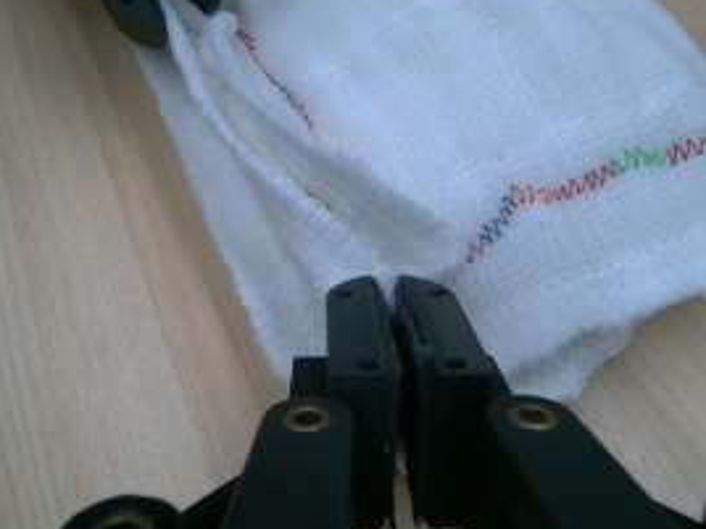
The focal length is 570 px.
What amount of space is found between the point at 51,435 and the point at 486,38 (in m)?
0.135

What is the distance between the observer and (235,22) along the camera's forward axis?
0.504 feet

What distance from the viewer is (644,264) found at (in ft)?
0.394

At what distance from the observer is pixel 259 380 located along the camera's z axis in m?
0.129

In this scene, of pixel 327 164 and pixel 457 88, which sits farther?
pixel 457 88

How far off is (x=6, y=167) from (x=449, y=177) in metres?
0.122

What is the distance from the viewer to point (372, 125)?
137 mm

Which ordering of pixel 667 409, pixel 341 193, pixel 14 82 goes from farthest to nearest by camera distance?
pixel 14 82
pixel 667 409
pixel 341 193

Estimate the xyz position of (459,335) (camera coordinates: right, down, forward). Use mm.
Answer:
(15, 10, 82)

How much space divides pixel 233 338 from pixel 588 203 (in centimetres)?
8.5

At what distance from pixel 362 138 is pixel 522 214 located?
0.041 metres

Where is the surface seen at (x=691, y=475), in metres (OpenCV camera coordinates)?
(0.072, 0.045, 0.121)

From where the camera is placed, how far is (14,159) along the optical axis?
0.160m

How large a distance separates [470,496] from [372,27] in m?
0.116

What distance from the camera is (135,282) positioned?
141mm

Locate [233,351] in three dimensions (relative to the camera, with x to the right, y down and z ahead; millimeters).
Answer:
(-28, 20, 133)

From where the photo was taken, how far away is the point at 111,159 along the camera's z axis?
0.160 metres

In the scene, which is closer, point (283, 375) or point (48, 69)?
point (283, 375)

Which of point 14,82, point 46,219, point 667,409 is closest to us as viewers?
point 667,409

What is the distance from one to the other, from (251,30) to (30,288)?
89mm

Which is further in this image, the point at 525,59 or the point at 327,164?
the point at 525,59

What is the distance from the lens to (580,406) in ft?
0.420

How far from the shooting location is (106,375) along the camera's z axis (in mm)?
130
